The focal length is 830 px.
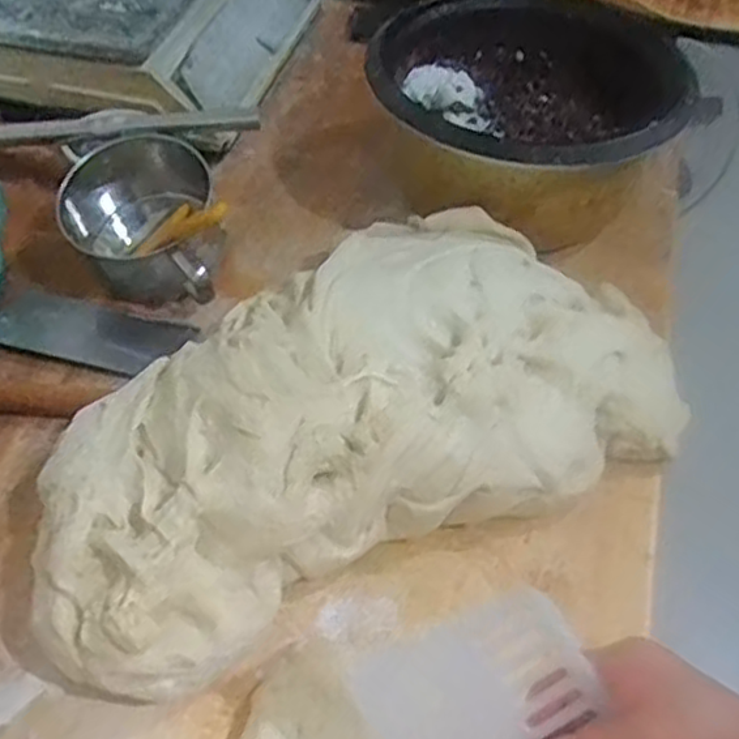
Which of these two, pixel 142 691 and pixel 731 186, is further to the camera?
pixel 731 186

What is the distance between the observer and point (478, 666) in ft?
1.397

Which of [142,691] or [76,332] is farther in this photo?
[76,332]

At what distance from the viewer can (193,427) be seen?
1.822ft

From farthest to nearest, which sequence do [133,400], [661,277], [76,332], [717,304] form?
[717,304], [661,277], [76,332], [133,400]

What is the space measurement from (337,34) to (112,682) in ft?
2.700

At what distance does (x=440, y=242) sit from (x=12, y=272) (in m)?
0.412

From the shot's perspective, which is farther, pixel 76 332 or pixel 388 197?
pixel 388 197

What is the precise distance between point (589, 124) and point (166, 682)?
0.638 m

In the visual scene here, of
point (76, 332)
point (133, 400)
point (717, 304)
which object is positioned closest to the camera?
point (133, 400)

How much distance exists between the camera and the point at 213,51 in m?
0.888

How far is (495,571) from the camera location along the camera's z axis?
615 millimetres

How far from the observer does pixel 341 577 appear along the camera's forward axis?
2.005 feet

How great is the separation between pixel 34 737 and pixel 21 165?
1.987 ft

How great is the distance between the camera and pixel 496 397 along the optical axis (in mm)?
605

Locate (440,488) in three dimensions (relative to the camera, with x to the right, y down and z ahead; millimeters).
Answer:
(51, 86, 589)

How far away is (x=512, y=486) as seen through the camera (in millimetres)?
604

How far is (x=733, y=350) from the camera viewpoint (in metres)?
1.955

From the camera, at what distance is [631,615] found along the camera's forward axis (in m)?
0.600

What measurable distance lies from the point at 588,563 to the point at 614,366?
16.2cm

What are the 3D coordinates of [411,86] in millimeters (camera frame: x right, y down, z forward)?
(42, -281, 827)

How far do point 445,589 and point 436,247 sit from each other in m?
0.280

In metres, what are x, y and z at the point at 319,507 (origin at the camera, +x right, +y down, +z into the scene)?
(-0.033, 0.091, 0.542)
